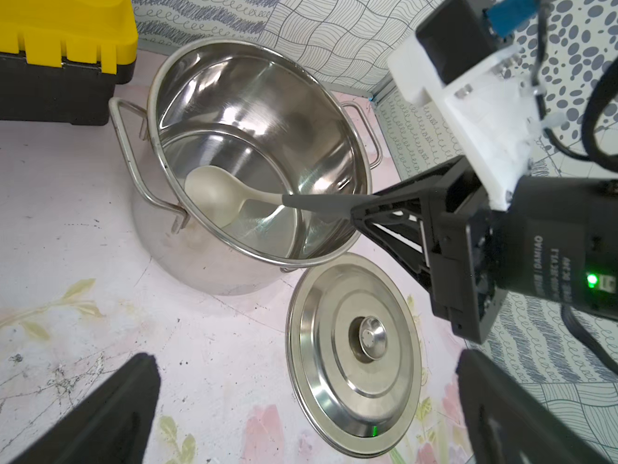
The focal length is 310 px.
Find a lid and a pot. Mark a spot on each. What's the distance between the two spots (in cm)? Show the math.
Lid: pixel (352, 343), depth ≈ 47.0 cm
Pot: pixel (240, 113), depth ≈ 48.2 cm
Gap across the image ≈ 36.7 cm
Depth gap = 48.2 - 47.0 = 1.2 cm
Total distance = √(gap across the image² + depth gap²) = √(36.7² + 1.2²) = 36.7 cm
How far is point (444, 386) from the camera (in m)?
0.557
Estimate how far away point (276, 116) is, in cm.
48.3
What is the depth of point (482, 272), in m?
0.147
